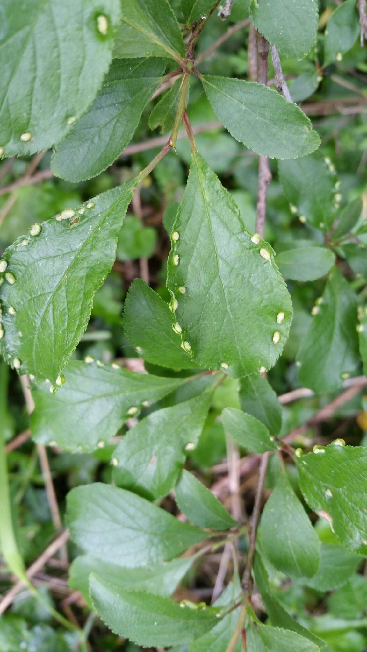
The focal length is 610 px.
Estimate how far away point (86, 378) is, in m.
0.18
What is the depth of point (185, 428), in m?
0.18
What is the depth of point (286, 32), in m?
0.14
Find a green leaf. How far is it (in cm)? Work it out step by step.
Position in the image: (224, 282)
Edges: (194, 153), (249, 372)
Size in pixels = √((249 - 194)² + (372 - 153)²) = 226 px
Actual size ≈ 5.0 cm
Depth = focal length × actual size / size in pixels = 610 × 5.0 / 226 = 13.5 cm
